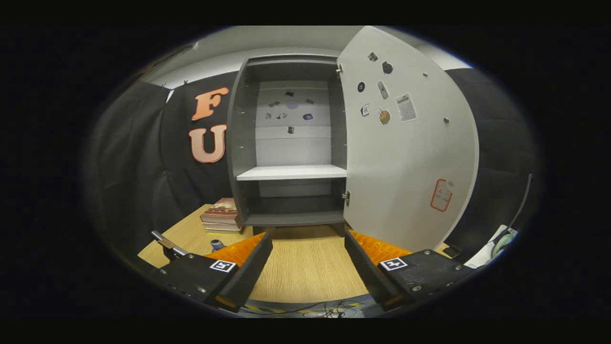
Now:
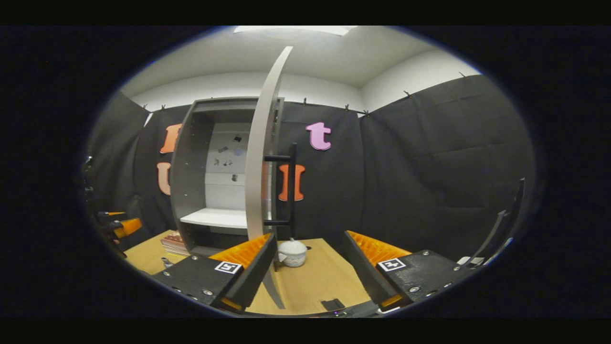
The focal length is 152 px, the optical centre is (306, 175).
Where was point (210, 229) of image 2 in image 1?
[261, 192]
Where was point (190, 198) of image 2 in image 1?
[243, 154]
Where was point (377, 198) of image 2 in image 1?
hidden
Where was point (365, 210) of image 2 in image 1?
hidden
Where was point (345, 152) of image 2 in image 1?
hidden
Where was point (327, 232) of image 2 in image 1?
hidden
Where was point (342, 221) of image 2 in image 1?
hidden
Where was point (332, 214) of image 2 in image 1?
hidden
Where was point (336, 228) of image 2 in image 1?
hidden
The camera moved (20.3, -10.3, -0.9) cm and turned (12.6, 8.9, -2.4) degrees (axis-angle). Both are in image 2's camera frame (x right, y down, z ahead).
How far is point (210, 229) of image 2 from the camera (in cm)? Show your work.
In image 1: (261, 192)
Lens distortion: too large to triangulate
Estimated depth ≈ 75.1 cm
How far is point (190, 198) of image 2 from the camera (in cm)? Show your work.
In image 1: (243, 154)
Lens distortion: too large to triangulate
Estimated depth ≈ 53.8 cm
